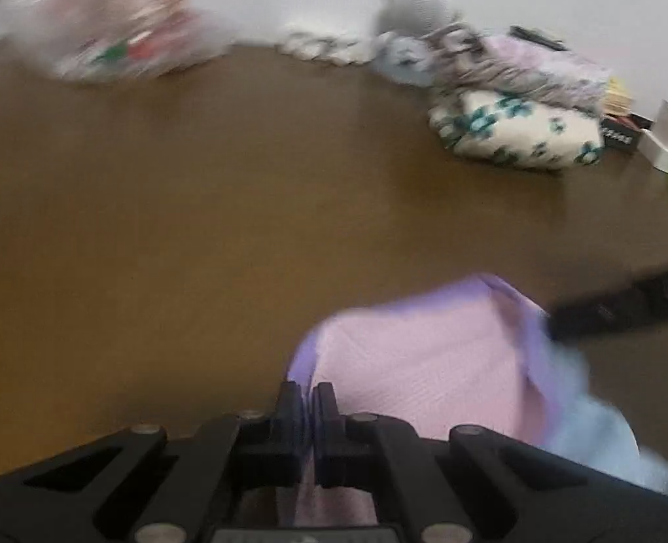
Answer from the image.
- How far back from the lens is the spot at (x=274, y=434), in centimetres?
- 10.7 cm
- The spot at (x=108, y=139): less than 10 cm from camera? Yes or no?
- no
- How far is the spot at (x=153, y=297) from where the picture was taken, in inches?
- 8.6 in
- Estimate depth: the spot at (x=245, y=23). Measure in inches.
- 21.2 in
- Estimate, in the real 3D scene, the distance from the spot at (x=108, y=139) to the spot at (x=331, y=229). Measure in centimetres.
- 18.0 cm
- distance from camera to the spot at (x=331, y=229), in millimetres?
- 286 mm
